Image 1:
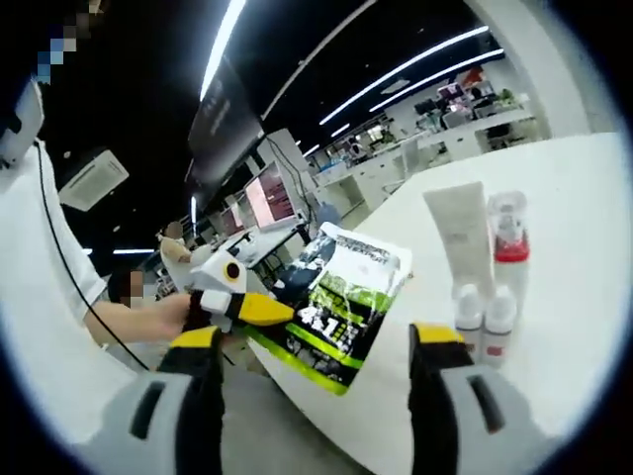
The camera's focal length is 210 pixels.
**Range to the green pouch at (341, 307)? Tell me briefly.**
15.7 cm or so.

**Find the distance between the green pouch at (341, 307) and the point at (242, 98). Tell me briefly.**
That's roughly 61.6 cm.

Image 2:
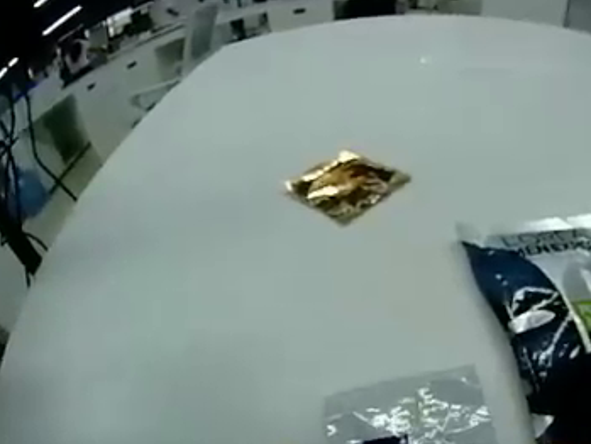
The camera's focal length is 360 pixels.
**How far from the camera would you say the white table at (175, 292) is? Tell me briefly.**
Estimated at 21.1 cm.

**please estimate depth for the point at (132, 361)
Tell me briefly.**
About 18.1 cm.

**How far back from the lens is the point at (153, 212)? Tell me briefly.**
29.3 cm, roughly.

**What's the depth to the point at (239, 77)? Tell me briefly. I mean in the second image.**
Close to 56.8 cm.

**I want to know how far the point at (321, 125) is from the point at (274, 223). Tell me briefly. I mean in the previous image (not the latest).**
About 500.1 cm, straight-line.

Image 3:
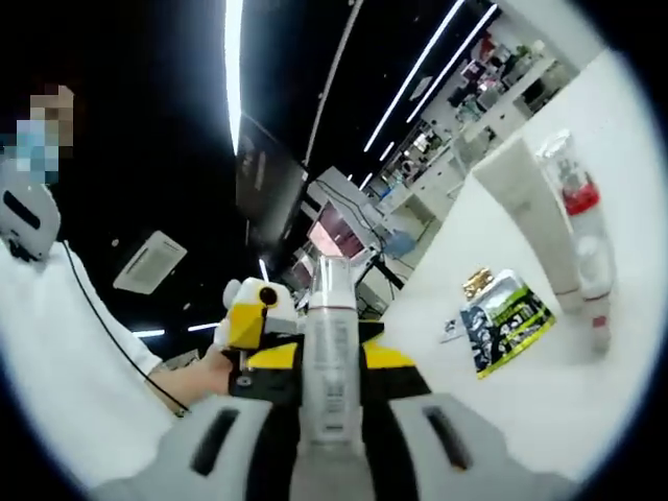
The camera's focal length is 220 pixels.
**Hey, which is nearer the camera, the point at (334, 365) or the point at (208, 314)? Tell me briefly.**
The point at (334, 365) is nearer the lens.

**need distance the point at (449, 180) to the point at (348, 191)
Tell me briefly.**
Looks like 277.8 cm.

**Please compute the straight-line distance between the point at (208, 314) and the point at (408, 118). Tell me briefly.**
Somewhere around 694.2 cm.

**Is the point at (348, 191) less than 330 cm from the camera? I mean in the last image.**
no

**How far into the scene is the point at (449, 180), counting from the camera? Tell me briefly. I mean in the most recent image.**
Around 222.0 cm.

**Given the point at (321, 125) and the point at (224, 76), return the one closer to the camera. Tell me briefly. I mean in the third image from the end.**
The point at (224, 76), I think.

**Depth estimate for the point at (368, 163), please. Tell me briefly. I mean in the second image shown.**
Maybe 26.3 cm.

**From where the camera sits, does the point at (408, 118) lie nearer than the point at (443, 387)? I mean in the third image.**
no

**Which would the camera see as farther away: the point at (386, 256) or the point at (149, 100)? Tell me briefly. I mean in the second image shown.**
The point at (149, 100) is deeper.

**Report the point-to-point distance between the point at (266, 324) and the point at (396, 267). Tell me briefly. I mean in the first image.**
Roughly 11.8 cm.

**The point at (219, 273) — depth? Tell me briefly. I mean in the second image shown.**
Roughly 21.1 cm.

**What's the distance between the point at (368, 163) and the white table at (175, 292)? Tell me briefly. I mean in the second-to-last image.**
They're about 16.1 cm apart.

